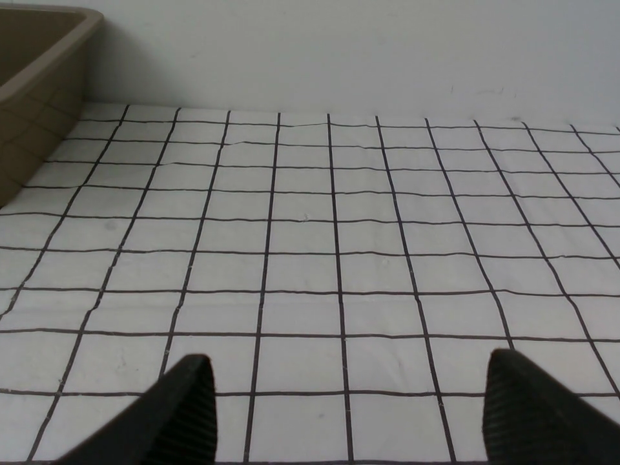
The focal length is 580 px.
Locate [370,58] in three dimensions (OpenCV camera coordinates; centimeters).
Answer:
(5.6, -16.0, 54.1)

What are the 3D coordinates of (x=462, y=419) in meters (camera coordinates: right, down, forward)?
(0.075, 0.093, 0.287)

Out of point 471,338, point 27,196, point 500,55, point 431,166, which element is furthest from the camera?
point 500,55

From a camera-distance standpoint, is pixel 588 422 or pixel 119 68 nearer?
pixel 588 422

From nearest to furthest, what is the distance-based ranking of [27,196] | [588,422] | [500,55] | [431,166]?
1. [588,422]
2. [27,196]
3. [431,166]
4. [500,55]

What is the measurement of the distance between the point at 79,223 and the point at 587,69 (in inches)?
17.88

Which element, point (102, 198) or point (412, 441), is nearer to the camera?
point (412, 441)

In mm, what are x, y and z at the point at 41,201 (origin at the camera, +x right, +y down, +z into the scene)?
(-195, -22, 438)

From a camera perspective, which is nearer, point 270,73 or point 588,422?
point 588,422

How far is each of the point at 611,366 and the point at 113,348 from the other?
272mm

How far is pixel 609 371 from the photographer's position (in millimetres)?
313

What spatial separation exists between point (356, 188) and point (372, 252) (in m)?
0.081

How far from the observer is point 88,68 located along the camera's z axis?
56.1 cm

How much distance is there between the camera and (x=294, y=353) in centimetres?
32.0

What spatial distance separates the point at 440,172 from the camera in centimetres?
48.7

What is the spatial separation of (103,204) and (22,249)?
6.6 centimetres

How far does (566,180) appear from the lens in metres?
0.481

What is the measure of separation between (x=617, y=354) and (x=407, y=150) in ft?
0.838

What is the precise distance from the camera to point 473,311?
0.350 m

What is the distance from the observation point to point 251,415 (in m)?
0.287

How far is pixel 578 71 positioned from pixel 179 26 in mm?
365

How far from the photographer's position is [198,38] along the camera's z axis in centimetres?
53.9

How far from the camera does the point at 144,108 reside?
0.569 m
